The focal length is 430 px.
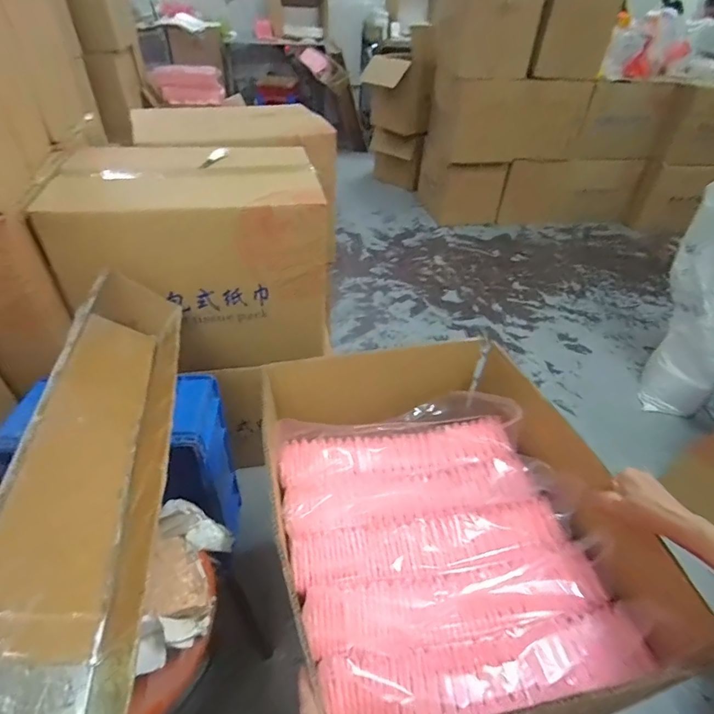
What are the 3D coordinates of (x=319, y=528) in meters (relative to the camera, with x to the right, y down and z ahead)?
(-0.055, 0.250, 0.627)

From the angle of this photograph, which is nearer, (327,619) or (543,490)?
(327,619)

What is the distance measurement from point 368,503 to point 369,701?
24.7 cm

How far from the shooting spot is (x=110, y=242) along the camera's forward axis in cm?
76.8

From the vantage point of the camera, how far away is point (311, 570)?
1.917ft

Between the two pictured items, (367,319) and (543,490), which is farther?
(367,319)

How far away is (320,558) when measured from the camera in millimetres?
596

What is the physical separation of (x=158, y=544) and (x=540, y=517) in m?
0.533

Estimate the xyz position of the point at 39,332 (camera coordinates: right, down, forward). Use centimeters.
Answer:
(-58.5, -4.5, 79.3)

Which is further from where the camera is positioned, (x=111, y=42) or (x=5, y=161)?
(x=111, y=42)

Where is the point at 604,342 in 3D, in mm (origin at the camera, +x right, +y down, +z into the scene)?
(976, -57, 1701)

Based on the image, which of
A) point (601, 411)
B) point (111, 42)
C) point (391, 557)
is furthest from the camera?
point (111, 42)

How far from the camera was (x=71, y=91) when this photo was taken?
3.528 ft

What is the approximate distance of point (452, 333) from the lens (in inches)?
68.18

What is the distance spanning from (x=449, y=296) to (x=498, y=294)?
26.9 cm

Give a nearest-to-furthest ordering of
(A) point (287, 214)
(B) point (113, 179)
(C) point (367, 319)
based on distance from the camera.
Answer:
(A) point (287, 214)
(B) point (113, 179)
(C) point (367, 319)

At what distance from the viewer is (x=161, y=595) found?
19.68 inches

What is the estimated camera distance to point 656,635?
0.492 meters

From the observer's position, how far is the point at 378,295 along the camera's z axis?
6.317ft

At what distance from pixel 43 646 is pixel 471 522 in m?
0.520

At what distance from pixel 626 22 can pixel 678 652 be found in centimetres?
246.2

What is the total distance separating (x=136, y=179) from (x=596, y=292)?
1836 mm

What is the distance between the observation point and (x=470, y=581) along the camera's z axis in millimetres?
570
